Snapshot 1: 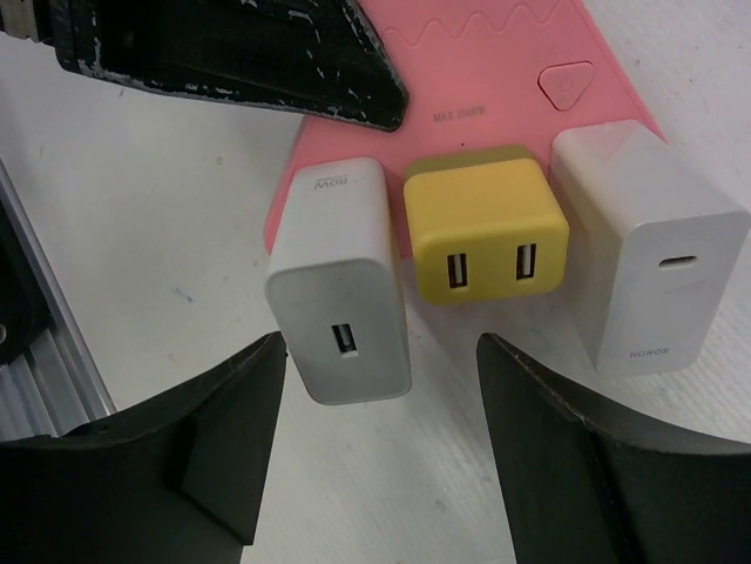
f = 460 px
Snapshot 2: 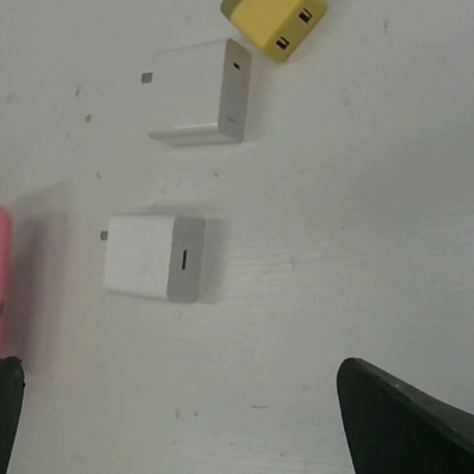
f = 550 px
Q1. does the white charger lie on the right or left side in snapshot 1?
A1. right

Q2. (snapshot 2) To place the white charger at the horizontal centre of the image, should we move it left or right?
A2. right

